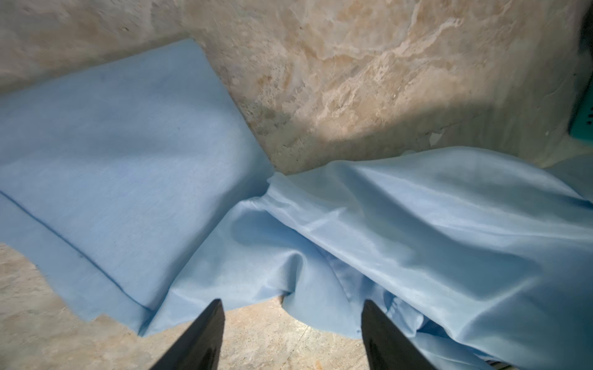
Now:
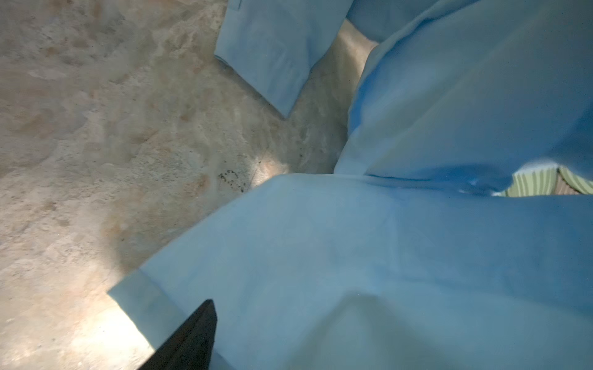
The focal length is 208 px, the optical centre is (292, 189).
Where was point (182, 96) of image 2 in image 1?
[333, 153]
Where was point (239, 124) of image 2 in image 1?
hidden
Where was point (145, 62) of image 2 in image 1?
[312, 124]
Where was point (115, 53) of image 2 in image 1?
[292, 119]
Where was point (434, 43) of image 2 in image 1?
out of view
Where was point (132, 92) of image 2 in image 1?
[297, 153]
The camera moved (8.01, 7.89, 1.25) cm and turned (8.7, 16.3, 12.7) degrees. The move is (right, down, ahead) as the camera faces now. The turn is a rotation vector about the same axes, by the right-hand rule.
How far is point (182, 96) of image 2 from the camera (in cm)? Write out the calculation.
Match in image 1: (333, 153)
Lens distortion: small
With the camera's turn undone = (333, 153) rotated by (-8.7, -16.3, -12.7) degrees = (268, 184)
Disparity in y = 184 − 96 = 88 px
Pixels from centre = 184 − 189 = -5 px
Depth = (focal length × move down − pixels from centre × move ahead) ÷ disparity = (208 × 7.89 − (-5) × 1.25) ÷ 88 = (1641.12 − (-6.25)) ÷ 88 = 1647.37 ÷ 88 = 18.7 cm
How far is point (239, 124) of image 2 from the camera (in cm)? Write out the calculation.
Match in image 1: hidden, so can't triangulate
Depth by eye ≈ 23.0 cm
